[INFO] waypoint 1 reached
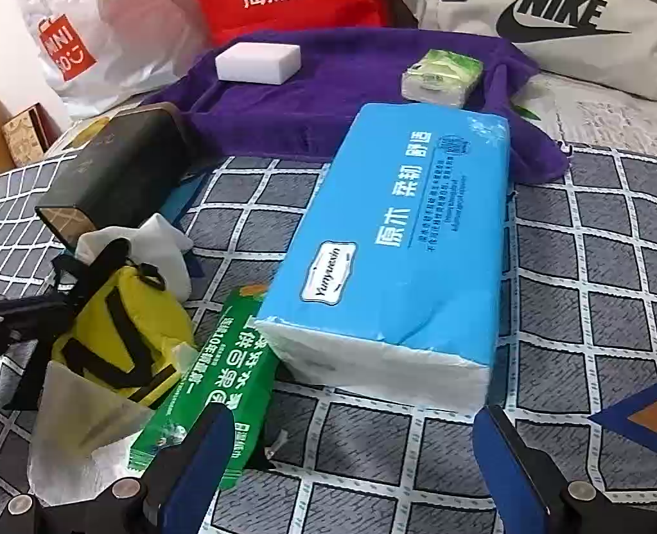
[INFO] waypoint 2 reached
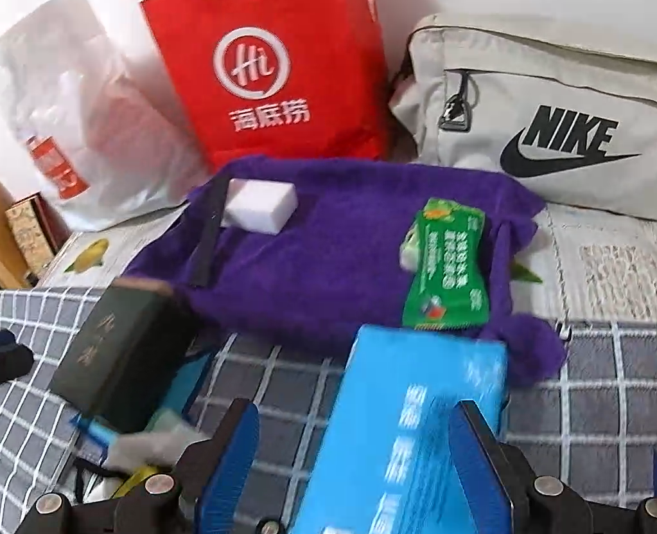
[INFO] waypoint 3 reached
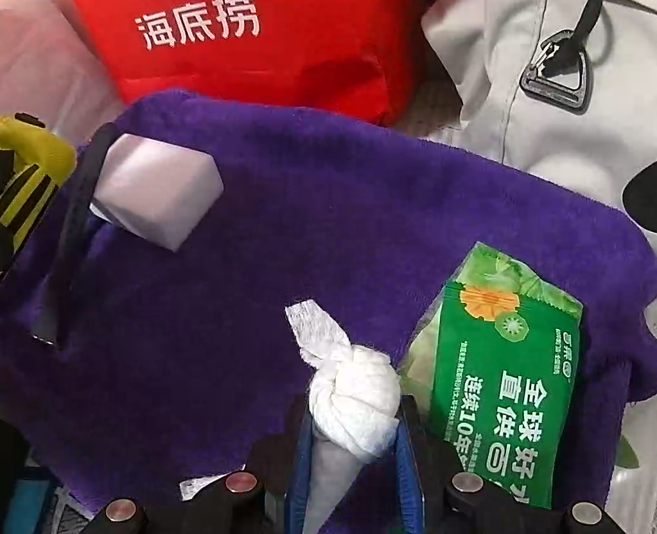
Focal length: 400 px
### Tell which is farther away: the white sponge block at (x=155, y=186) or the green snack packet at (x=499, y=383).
My answer is the white sponge block.

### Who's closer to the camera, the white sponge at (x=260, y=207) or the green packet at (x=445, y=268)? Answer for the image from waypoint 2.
The green packet.

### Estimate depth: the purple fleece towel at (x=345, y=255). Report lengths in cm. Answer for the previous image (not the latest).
Somewhere near 35.1 centimeters.

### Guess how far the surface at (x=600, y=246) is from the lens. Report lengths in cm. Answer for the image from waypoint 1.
19.1 centimeters.

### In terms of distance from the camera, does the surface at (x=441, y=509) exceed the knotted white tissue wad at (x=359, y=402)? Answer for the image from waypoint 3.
Nope.

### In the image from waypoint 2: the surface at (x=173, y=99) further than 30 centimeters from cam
Yep.

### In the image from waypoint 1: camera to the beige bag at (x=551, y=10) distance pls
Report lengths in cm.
28.5 centimeters, roughly.

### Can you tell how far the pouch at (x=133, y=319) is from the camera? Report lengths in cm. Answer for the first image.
18.6 centimeters.

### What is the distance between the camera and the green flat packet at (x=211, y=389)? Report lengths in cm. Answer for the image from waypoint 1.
Approximately 15.6 centimeters.

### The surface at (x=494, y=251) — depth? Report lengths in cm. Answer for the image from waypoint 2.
Maybe 28.7 centimeters.

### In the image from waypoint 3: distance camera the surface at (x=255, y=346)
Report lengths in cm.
The depth is 16.7 centimeters.

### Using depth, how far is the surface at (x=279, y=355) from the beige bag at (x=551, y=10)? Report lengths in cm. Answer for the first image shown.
Roughly 39.7 centimeters in a straight line.

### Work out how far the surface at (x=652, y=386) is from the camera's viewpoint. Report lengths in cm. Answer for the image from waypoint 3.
It's about 10.8 centimeters away.

